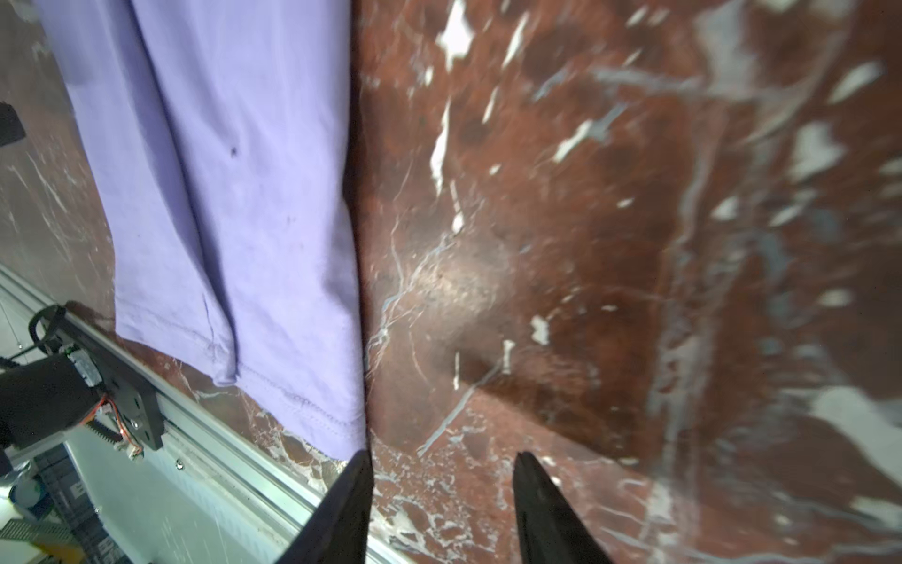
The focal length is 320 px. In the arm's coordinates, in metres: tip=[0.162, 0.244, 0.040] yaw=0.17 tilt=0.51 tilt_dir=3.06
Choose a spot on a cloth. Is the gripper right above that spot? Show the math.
Cloth: at (208, 87)
Where the gripper would land: (474, 401)
Error right in the picture ≈ -0.116 m
Error up in the picture ≈ 0.106 m
Picture right, in the arm's axes = (cos(yaw), sin(yaw)) = (cos(0.17), sin(0.17)) = (0.986, 0.169)
Picture up, in the arm's axes = (-sin(yaw), cos(yaw)) = (-0.169, 0.986)
Move = error right × picture right + error up × picture up = -0.116 × (0.986, 0.169) + 0.106 × (-0.169, 0.986) = (-0.132, 0.085) m
Target = tip + move = (0.162, 0.244) + (-0.132, 0.085) = (0.030, 0.329) m
Length of the move = √((-0.132)² + 0.085²) = 0.157 m
Lined up (within 0.02 m)? 0.157 ≥ 0.02, so no
